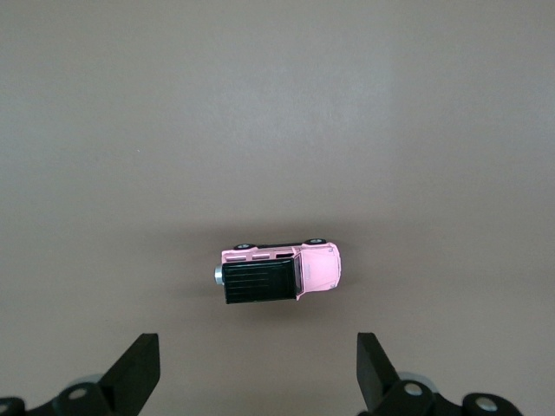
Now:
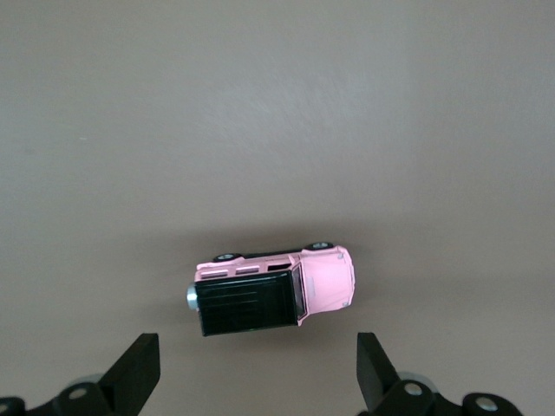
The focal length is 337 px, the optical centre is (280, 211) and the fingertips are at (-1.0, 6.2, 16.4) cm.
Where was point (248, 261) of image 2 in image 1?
[260, 250]
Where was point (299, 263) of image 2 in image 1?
[299, 253]
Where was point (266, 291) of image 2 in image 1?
[274, 273]
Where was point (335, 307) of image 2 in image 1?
[324, 288]
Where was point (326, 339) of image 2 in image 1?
[317, 313]
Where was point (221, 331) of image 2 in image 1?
[240, 300]
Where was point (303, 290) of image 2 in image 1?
[302, 274]
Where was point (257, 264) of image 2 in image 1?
[268, 253]
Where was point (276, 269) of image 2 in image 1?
[282, 256]
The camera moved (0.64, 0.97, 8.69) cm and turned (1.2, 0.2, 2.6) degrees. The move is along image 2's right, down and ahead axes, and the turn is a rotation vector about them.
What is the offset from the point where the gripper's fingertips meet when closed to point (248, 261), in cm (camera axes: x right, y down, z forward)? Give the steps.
Same point in image 1: (260, 250)
Lens distortion: small, but the shift is too small to rely on once the turn is undone
Estimated depth ≈ 27.1 cm
Right of the camera = (x - centre x) × depth / focal length = (248 - 280) × 27.1 / 337 = -2.6 cm
Down from the camera = (y - centre y) × depth / focal length = (261 - 211) × 27.1 / 337 = 4.0 cm
Offset = (right, down, depth) - fingertips = (-2.6, 4.0, 27.1) - (-1.0, 6.2, 16.4) = (-1.6, -2.2, 10.7) cm
If I closed now, would that point be between the fingertips? no
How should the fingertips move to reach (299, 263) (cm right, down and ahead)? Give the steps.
Same point in image 1: (299, 253)
Lens distortion: small
Corrected for the turn = (299, 253) rotated by (-1.2, -0.2, -2.6) degrees = (300, 259)
Parallax in y = 259 - 263 = -4 px, too small to triangulate
Estimated depth ≈ 25.8 cm
Right of the camera = (x - centre x) × depth / focal length = (299 - 280) × 25.8 / 337 = 1.5 cm
Down from the camera = (y - centre y) × depth / focal length = (263 - 211) × 25.8 / 337 = 4.0 cm
Offset = (right, down, depth) - fingertips = (1.5, 4.0, 25.8) - (-1.0, 6.2, 16.4) = (2.5, -2.2, 9.4) cm
If I closed now, would that point be between the fingertips? no
